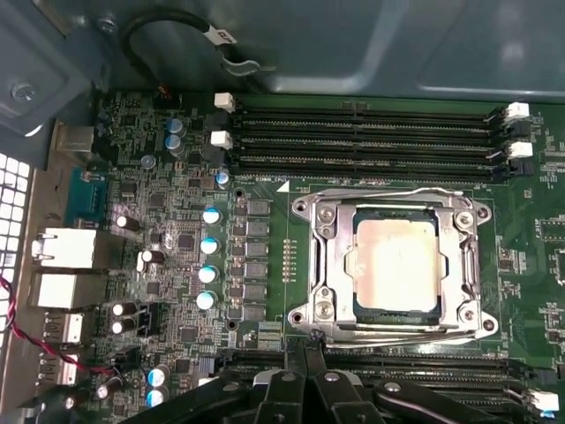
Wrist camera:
What is the distance between the camera and the point at (336, 321)? Tell me briefly.
Answer:
About 168 millimetres from the camera.
Give the depth of the point at (506, 42) relative to the camera. Tell me briefly.
Answer:
About 149 millimetres from the camera.
Checking: how far is the point at (71, 340) from my camera right now? Tell me briefly.
Answer:
About 158 millimetres.
how far between the point at (71, 340) and the point at (335, 18)
Tell me briefly.
Answer:
Roughly 182 millimetres.
Tell me how far into the scene the point at (511, 198) sits, measured from the camera. Tell me briefly.
Answer:
Its depth is about 183 millimetres.
